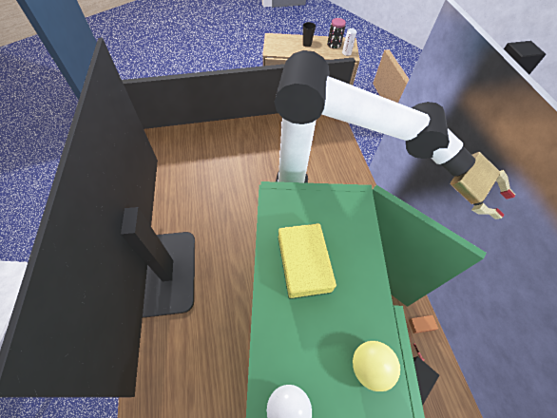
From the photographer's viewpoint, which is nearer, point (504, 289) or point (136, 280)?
point (136, 280)

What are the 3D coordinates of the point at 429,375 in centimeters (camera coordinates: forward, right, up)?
(67.2, 32.1, -35.6)

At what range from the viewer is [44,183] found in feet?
6.270

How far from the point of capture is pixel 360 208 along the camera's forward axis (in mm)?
553

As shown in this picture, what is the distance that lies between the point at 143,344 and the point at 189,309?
4.94 inches

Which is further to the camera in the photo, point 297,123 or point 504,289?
point 504,289

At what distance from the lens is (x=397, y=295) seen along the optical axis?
78.1cm

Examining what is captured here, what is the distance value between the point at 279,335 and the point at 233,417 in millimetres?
350

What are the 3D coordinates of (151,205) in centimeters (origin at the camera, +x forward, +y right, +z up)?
(75.3, -31.2, 0.8)

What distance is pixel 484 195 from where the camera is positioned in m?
0.632

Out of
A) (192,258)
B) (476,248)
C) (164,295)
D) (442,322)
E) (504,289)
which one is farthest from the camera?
(442,322)

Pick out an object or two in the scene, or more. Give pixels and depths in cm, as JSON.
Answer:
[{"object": "monitor", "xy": [94, 258], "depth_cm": 45.6}, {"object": "ball", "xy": [289, 409], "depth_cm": 34.9}, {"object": "block", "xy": [423, 324], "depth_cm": 75.0}]

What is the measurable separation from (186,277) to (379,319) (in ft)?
1.672

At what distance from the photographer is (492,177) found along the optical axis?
25.41 inches

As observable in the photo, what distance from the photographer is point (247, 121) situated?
1107 mm

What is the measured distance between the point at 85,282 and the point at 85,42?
208.7 cm

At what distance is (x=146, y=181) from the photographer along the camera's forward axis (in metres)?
0.732

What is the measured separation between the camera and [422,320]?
75.4cm
